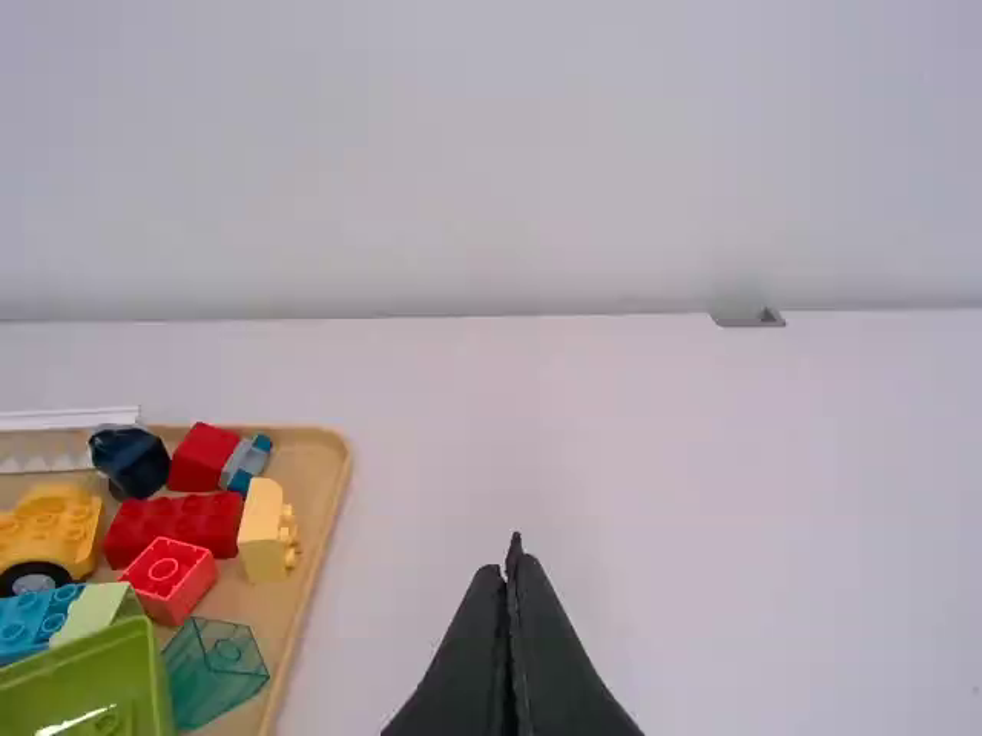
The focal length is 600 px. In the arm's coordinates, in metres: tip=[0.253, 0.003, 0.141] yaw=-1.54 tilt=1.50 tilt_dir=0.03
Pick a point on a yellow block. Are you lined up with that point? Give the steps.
Yellow block: at (264, 531)
Going straight down, the gripper lands: below the picture
Offset right in the picture ≈ -0.121 m
Offset up in the picture ≈ 0.155 m
Picture right, in the arm's axes = (cos(yaw), sin(yaw)) = (cos(-1.54), sin(-1.54)) = (0.031, -1.000)
Picture up, in the arm's axes = (-sin(yaw), cos(yaw)) = (1.000, 0.031)
Move = offset right * picture right + offset up * picture up = -0.121 * (0.031, -1.000) + 0.155 * (1.000, 0.031) = (0.151, 0.126) m
New position = tip + move = (0.253, 0.003) + (0.151, 0.126) = (0.404, 0.129) m
Distance to move = sqrt(0.151^2 + 0.126^2) = 0.197 m
Lined up (within 0.02 m)? 0.197 >= 0.02, so no
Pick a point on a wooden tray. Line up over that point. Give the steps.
Wooden tray: at (329, 462)
Going straight down, the gripper lands: below the picture
Offset right in the picture ≈ -0.115 m
Offset up in the picture ≈ 0.246 m
Picture right, in the arm's axes = (cos(yaw), sin(yaw)) = (cos(-1.54), sin(-1.54)) = (0.031, -1.000)
Picture up, in the arm's axes = (-sin(yaw), cos(yaw)) = (1.000, 0.031)
Move = offset right * picture right + offset up * picture up = -0.115 * (0.031, -1.000) + 0.246 * (1.000, 0.031) = (0.242, 0.123) m
New position = tip + move = (0.253, 0.003) + (0.242, 0.123) = (0.495, 0.126) m
Distance to move = sqrt(0.242^2 + 0.123^2) = 0.271 m
Lined up before the move (within 0.02 m)? 0.271 >= 0.02, so no
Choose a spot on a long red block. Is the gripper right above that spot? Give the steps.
Long red block: at (172, 525)
Going straight down, the gripper lands: below the picture
Offset right in the picture ≈ -0.177 m
Offset up in the picture ≈ 0.169 m
Picture right, in the arm's axes = (cos(yaw), sin(yaw)) = (cos(-1.54), sin(-1.54)) = (0.031, -1.000)
Picture up, in the arm's axes = (-sin(yaw), cos(yaw)) = (1.000, 0.031)
Move = offset right * picture right + offset up * picture up = -0.177 * (0.031, -1.000) + 0.169 * (1.000, 0.031) = (0.164, 0.182) m
New position = tip + move = (0.253, 0.003) + (0.164, 0.182) = (0.417, 0.185) m
Distance to move = sqrt(0.164^2 + 0.182^2) = 0.245 m
Lined up (within 0.02 m)? 0.245 >= 0.02, so no
